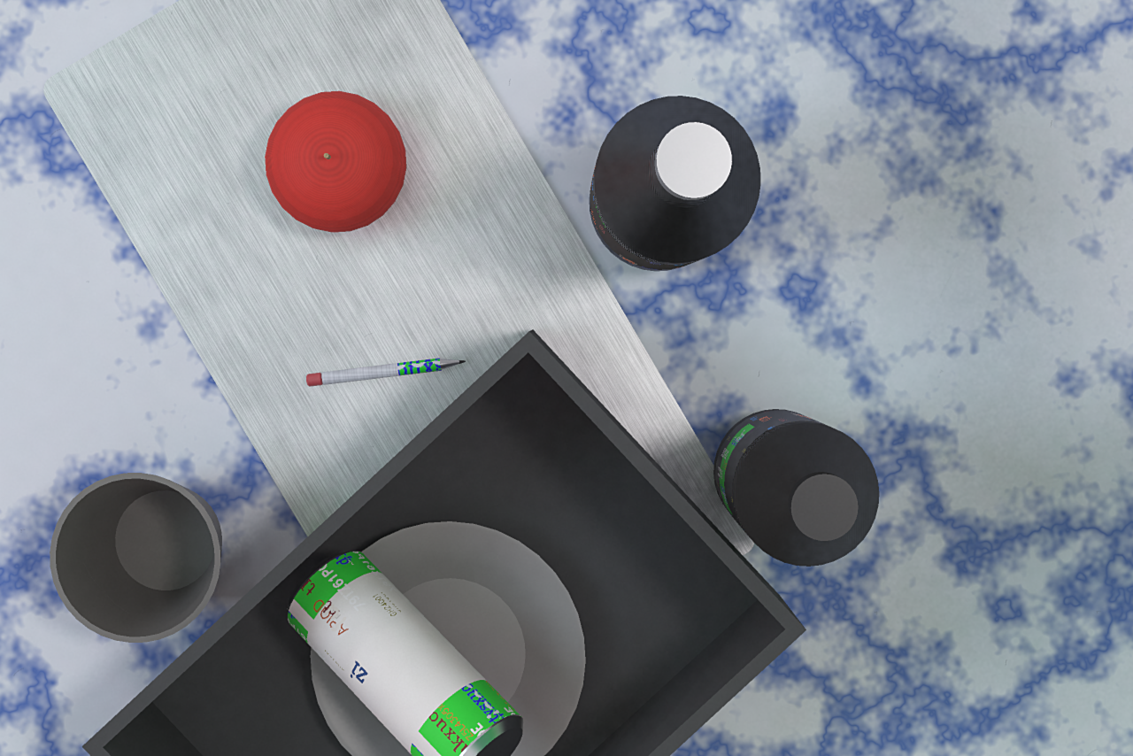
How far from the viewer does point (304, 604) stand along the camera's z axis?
103.3cm

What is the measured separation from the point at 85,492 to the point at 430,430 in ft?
0.61

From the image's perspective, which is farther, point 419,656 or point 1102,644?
point 1102,644

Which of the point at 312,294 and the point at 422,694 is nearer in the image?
the point at 422,694

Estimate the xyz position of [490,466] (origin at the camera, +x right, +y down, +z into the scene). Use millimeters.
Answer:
(-41, 49, 1098)

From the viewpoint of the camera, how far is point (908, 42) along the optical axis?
1.10 metres

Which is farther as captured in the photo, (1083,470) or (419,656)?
(1083,470)

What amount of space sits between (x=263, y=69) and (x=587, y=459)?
277 mm

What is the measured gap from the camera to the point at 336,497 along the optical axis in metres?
1.10

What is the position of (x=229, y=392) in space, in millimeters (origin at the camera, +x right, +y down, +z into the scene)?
(-185, 8, 1099)

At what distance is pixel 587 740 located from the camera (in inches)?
43.41

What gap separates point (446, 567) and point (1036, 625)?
32.7 cm

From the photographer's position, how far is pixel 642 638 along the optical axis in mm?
1101

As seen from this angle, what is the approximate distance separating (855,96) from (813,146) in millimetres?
36

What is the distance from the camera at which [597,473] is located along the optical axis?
1098mm

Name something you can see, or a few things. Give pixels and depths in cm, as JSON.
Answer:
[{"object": "pen", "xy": [380, 371], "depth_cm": 109.2}, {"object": "cup", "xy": [136, 557], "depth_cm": 110.0}]

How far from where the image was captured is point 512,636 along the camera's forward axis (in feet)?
3.60

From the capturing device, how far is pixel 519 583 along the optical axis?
108.8 centimetres
